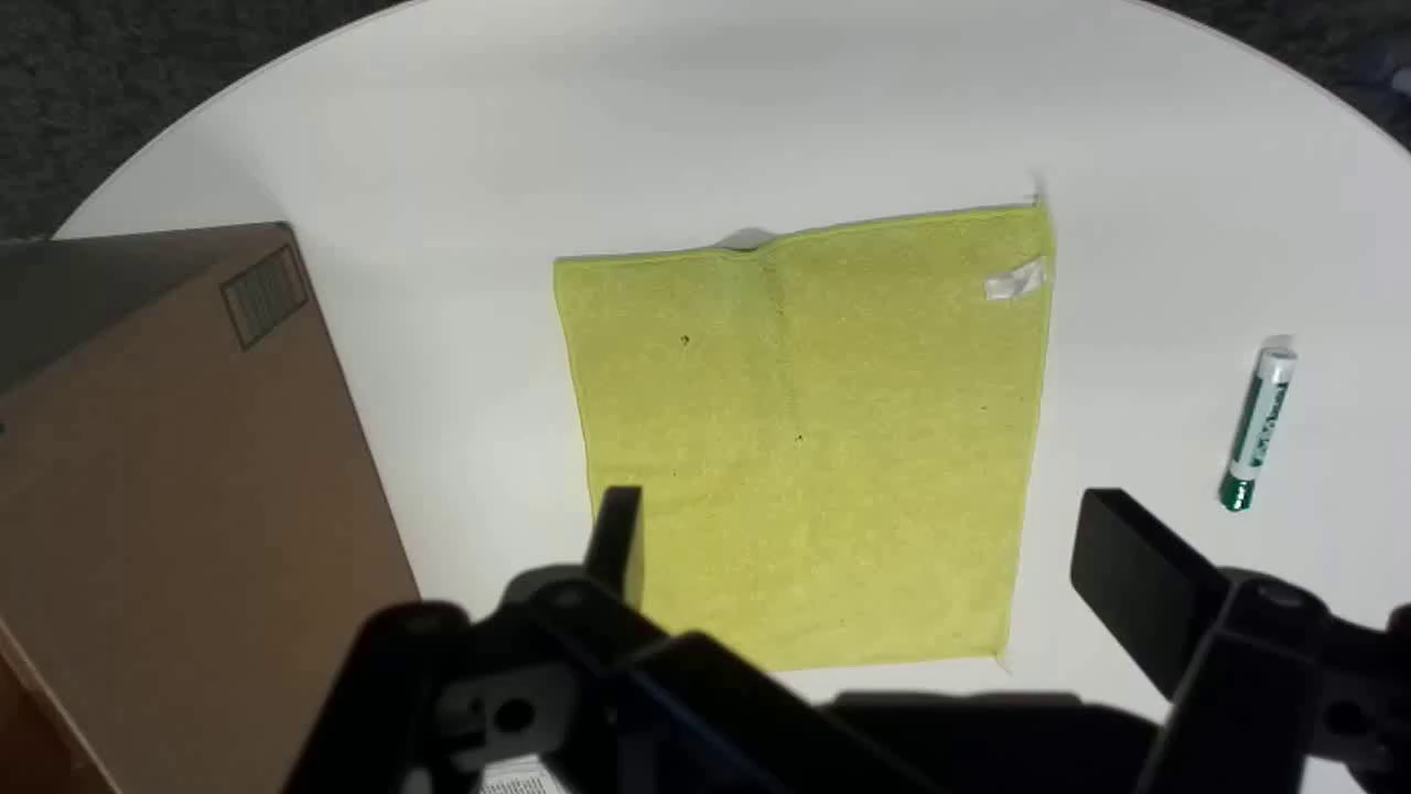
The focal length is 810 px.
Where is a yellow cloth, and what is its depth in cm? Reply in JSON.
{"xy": [817, 441], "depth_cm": 55.8}
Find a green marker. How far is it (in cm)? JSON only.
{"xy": [1260, 429], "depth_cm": 53.9}
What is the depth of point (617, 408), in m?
0.55
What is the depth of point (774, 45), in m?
0.44
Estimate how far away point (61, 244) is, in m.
0.49
